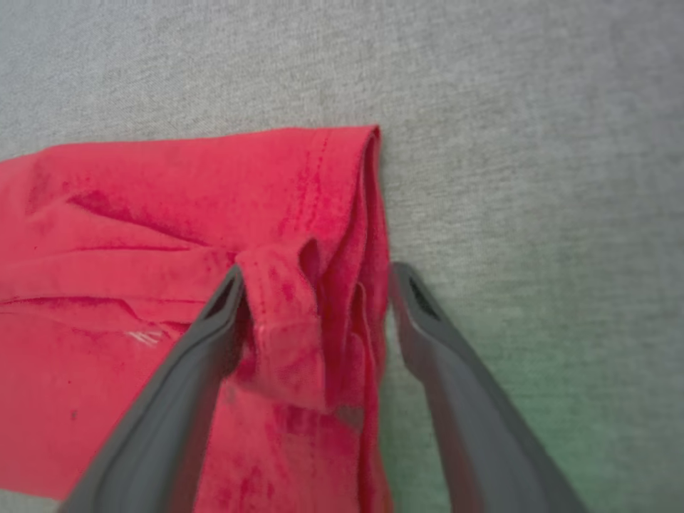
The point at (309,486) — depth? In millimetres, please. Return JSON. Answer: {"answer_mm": 99}
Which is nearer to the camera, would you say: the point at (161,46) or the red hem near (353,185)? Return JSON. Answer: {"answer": "red hem near (353,185)"}
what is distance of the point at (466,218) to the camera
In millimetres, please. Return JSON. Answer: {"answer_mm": 100}
